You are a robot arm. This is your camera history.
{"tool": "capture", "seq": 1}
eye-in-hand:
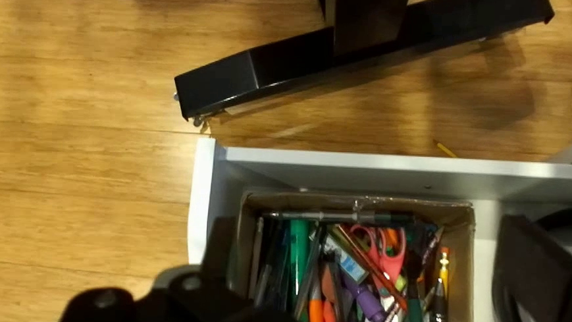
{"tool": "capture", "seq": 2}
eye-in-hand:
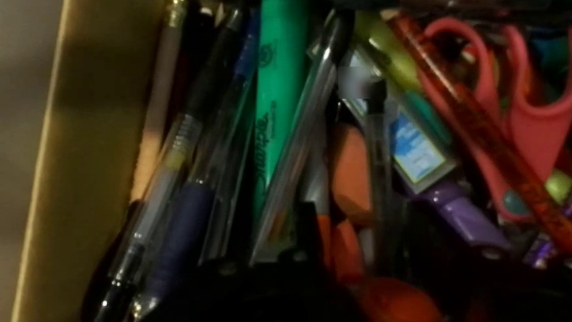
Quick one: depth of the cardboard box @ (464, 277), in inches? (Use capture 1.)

16.5

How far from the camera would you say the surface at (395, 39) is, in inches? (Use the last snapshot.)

6.7

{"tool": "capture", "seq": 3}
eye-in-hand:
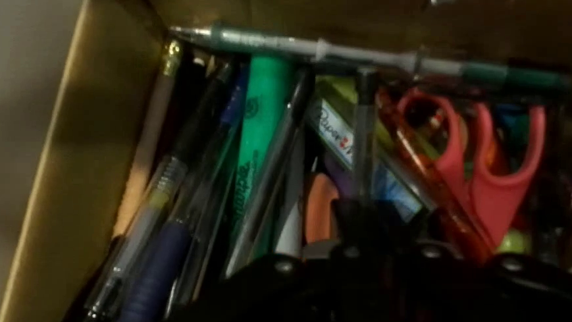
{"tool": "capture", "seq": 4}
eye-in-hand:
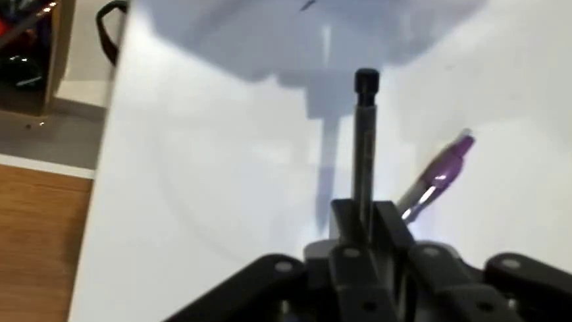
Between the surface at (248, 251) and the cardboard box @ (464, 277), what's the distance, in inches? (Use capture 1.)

7.6

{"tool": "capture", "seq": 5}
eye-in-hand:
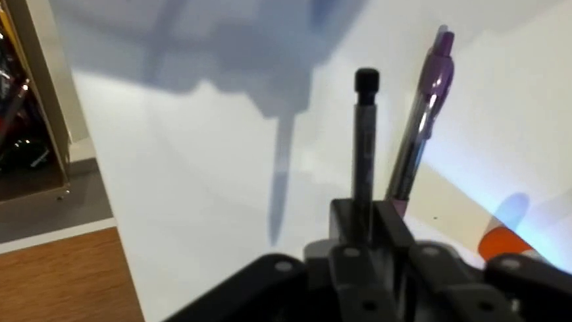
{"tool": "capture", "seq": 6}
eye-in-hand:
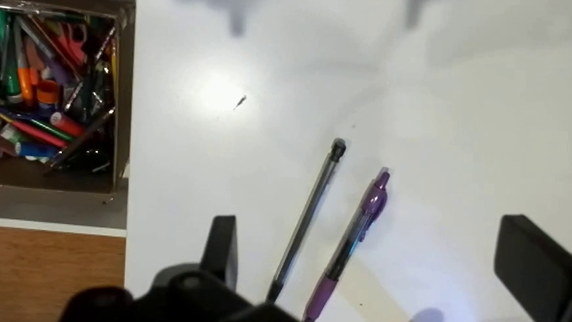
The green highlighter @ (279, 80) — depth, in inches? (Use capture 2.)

6.9

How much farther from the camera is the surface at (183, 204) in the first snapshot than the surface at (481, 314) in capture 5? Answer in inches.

31.7

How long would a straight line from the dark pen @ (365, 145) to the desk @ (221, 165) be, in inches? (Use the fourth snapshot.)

3.4

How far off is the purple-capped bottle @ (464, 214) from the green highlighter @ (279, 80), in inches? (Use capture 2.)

3.1

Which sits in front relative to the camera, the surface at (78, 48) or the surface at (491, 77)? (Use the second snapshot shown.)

surface at (78, 48)

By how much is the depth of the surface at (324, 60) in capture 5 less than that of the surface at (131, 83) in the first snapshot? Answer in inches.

29.4

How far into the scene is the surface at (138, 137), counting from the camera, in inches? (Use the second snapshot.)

6.7

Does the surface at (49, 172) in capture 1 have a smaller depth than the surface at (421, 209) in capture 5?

no

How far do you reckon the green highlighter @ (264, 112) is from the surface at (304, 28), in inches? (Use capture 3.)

1.4

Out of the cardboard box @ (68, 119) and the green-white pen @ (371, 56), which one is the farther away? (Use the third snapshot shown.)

green-white pen

